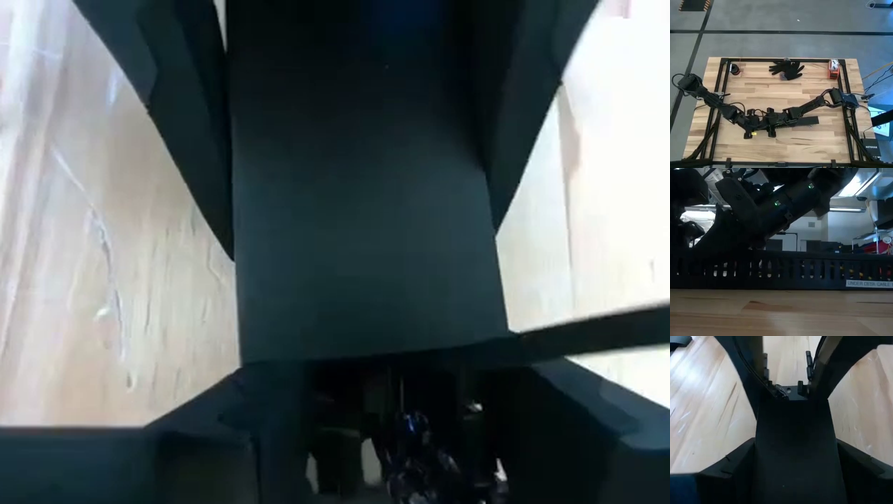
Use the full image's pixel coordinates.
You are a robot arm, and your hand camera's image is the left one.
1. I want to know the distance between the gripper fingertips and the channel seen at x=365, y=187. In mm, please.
42 millimeters from the fingertips.
